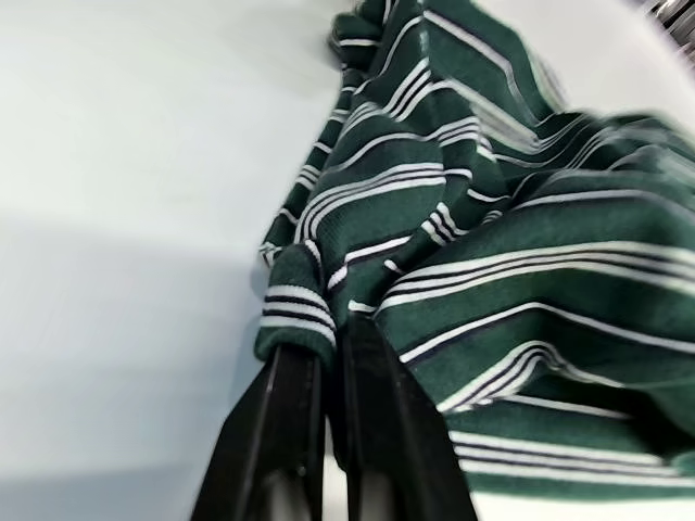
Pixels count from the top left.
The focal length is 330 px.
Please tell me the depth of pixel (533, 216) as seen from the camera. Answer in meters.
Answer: Approximately 0.107 meters.
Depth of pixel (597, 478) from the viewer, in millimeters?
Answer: Its depth is about 121 millimeters.
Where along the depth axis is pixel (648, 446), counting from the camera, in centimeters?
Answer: That's 12.6 centimeters.
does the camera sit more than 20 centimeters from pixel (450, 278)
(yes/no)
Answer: no
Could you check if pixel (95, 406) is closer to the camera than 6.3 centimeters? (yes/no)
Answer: no
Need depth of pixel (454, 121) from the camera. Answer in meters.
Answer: 0.155 meters, roughly.
